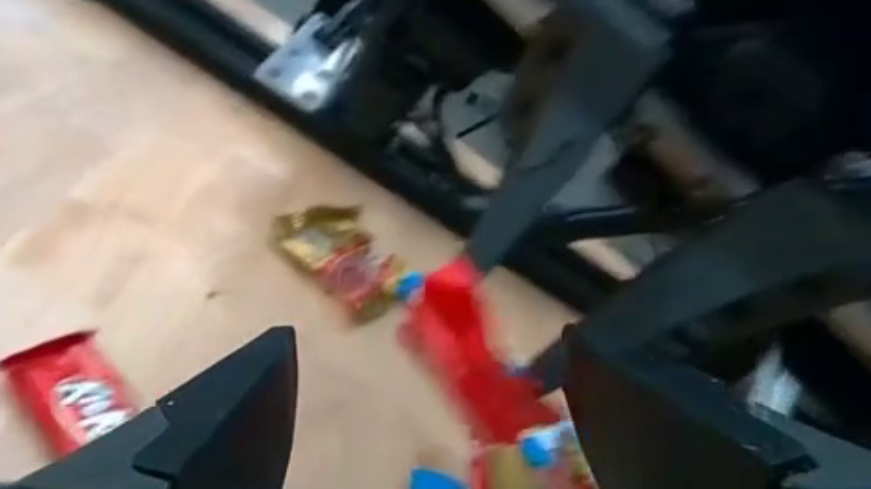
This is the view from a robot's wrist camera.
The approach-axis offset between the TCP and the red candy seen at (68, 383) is 84 millimeters.
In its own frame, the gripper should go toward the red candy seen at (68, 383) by 114 millimeters left and 57 millimeters down.
